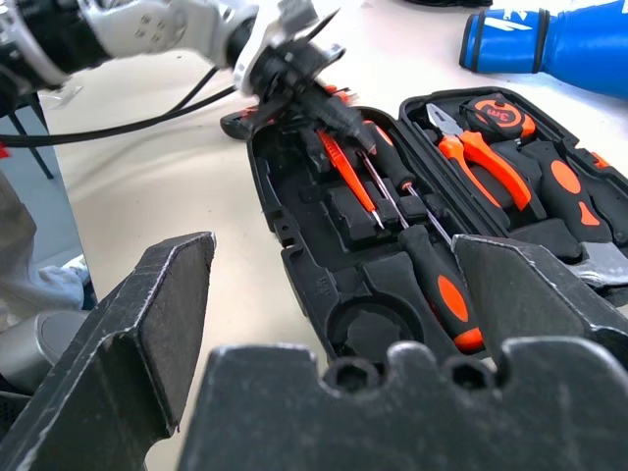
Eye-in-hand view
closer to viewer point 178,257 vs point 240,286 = point 178,257
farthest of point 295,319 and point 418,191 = point 418,191
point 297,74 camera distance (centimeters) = 28
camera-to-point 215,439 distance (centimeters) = 4
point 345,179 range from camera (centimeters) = 30
